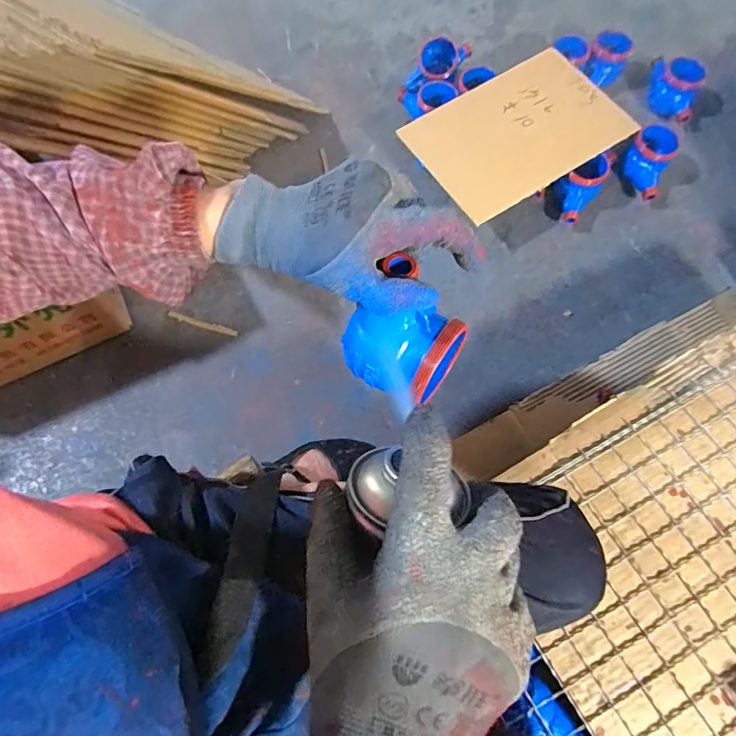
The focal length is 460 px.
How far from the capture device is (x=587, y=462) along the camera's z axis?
0.561 meters

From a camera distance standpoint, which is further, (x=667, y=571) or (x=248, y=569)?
(x=667, y=571)

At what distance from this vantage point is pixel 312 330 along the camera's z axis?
0.833 m

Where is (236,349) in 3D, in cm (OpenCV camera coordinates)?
(-23.5, -3.3, 82.3)

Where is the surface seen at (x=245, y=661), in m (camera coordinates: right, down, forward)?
(-0.086, 0.206, 0.325)

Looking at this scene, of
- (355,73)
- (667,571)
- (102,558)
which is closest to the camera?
(102,558)

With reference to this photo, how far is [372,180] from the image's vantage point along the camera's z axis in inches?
10.81

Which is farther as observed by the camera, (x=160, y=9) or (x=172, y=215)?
(x=160, y=9)

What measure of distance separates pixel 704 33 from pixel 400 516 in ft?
4.693

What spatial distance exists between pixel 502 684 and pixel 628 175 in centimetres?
97.0

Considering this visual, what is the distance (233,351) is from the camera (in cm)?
82.3

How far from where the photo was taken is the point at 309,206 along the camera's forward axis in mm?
282

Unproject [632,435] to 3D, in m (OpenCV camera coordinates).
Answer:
(0.326, 0.084, 0.570)

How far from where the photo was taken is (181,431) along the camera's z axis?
0.787m

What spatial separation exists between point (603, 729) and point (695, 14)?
1450mm

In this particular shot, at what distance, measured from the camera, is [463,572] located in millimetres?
187

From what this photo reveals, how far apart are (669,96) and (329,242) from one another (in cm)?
102.7

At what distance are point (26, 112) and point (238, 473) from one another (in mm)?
496

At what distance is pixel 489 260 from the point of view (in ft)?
2.880

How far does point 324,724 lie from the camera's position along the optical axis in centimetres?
18.2

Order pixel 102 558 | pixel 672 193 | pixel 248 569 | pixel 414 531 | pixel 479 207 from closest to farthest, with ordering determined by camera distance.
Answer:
1. pixel 414 531
2. pixel 102 558
3. pixel 248 569
4. pixel 479 207
5. pixel 672 193

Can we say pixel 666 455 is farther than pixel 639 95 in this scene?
No

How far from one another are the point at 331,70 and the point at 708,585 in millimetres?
1154
